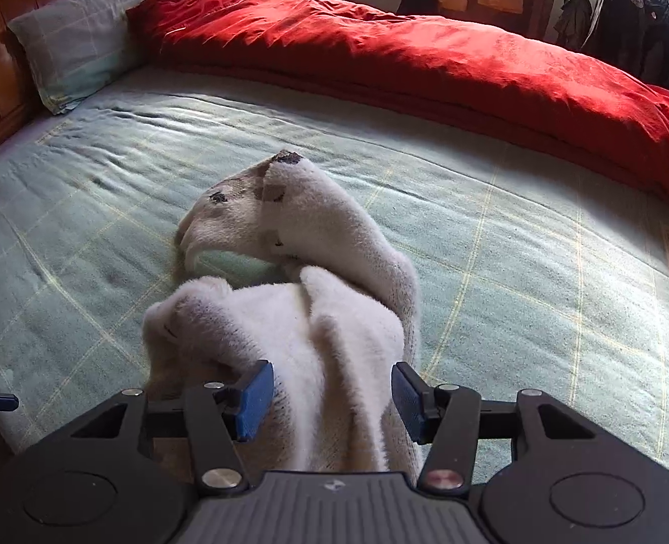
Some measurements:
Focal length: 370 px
Range to pixel (330, 114)? Don't use digits. -> Twenty-seven inches.
Verify: pixel (132, 290) has smaller depth from the camera than pixel (218, 432). Write 1 for yes and 0 for no. -> 0
Is it more than 6 inches from the camera to pixel (317, 195)? Write 1 for yes and 0 for no. -> 1
Determine whether pixel (311, 241) is positioned farther from the camera than pixel (91, 167). Write 1 for yes and 0 for no. -> 0
For this image, determine the depth of pixel (646, 400). Don't use digits. -> Twelve inches.
